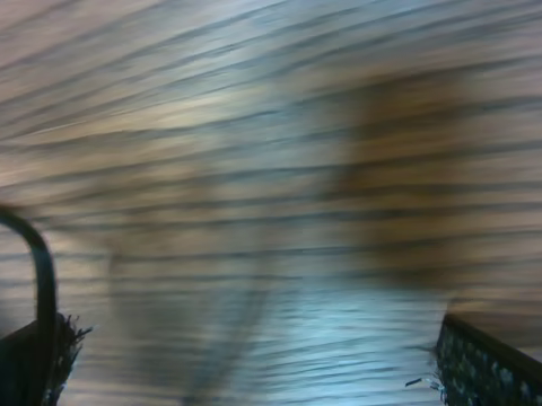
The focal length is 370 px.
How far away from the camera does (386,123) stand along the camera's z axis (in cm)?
8.4

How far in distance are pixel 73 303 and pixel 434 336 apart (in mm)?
112

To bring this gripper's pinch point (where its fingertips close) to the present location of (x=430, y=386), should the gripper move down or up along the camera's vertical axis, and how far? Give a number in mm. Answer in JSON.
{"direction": "down", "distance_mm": 17}

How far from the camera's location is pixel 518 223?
8.6 centimetres

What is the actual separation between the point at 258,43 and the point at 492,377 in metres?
0.088

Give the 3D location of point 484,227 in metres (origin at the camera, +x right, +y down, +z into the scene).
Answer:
(0.051, 0.006, 0.087)

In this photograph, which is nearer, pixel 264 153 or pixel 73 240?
pixel 264 153

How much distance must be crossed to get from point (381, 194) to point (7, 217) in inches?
4.49

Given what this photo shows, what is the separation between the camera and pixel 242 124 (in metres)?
0.091

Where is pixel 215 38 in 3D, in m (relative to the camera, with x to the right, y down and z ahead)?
(-0.013, -0.039, 0.086)

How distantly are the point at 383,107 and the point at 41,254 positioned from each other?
11.2cm

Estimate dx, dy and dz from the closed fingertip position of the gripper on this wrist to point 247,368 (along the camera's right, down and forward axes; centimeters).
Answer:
(-0.5, 1.7, 1.9)

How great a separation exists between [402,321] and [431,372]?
1.8 cm

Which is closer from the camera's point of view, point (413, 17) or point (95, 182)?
point (413, 17)

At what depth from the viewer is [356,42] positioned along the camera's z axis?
80 mm

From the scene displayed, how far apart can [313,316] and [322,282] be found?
11 mm

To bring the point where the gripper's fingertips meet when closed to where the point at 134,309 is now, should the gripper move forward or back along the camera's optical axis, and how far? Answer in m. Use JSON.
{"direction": "forward", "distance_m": 0.021}

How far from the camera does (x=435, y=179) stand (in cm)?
8.6

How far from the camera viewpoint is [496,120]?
0.080m

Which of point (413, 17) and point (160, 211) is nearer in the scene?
point (413, 17)

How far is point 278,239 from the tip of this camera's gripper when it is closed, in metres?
0.025

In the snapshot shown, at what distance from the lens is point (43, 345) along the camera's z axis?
0.078 metres

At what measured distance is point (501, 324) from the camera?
0.094m

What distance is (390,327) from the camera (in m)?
0.100

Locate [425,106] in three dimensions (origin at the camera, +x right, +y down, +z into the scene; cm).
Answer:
(3.4, -2.1, 8.2)
